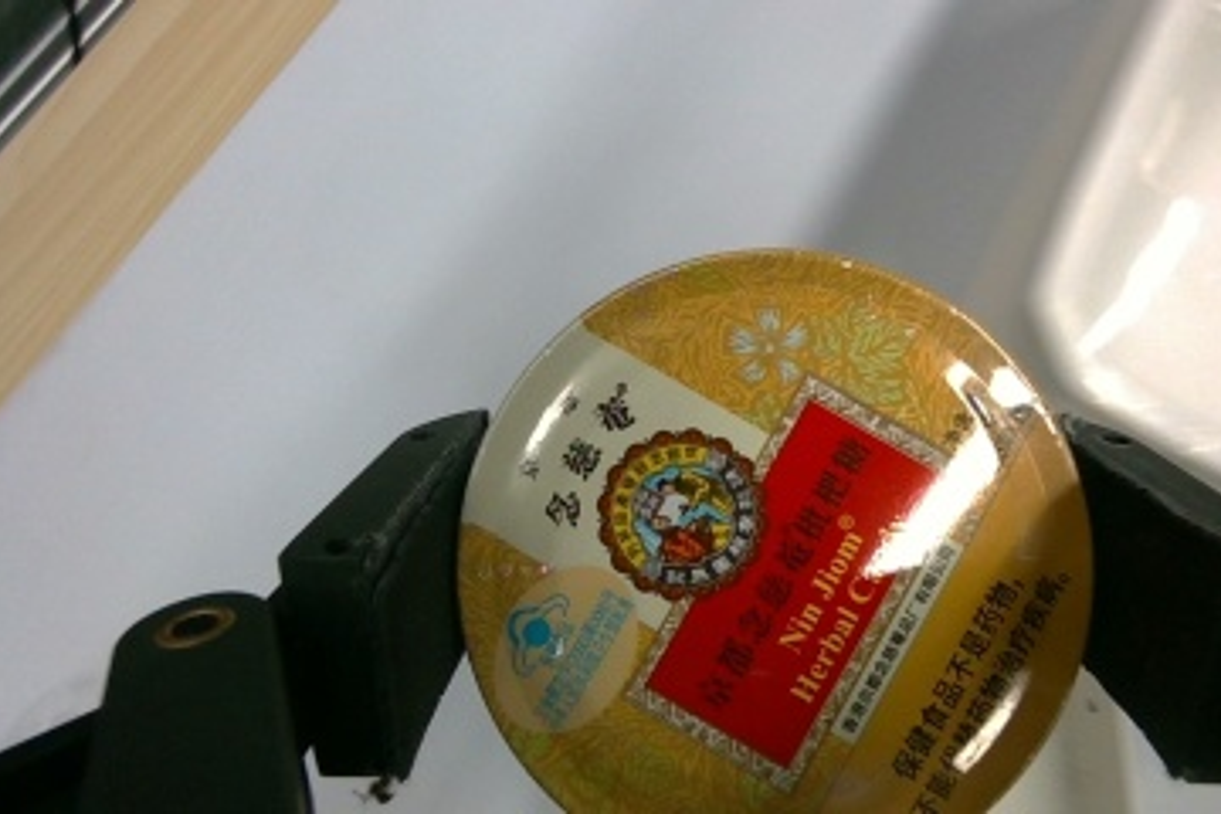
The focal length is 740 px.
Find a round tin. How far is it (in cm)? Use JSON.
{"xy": [774, 557], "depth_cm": 6.9}
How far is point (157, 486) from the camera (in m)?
0.267
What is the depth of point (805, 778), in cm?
6.8
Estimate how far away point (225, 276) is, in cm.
27.9
